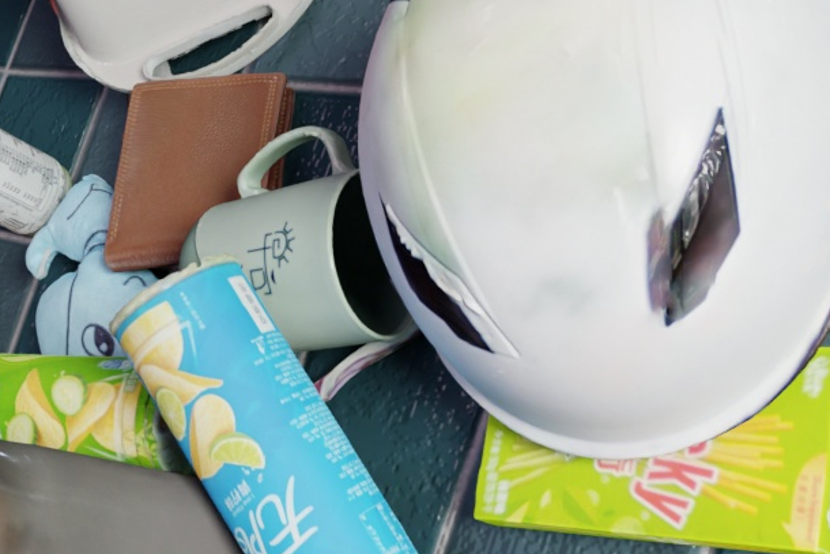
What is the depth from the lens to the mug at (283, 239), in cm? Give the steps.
Opposite edges: (285, 132), (362, 345)
Physical size parallel to the image plane ≈ 11.6 cm
Size in pixels = √((362 - 285)² + (345 - 132)²) = 226 px
Focal length ≈ 1250 px
Depth = focal length × physical size / size in pixels = 1250 × 11.6 / 226 = 64.2 cm
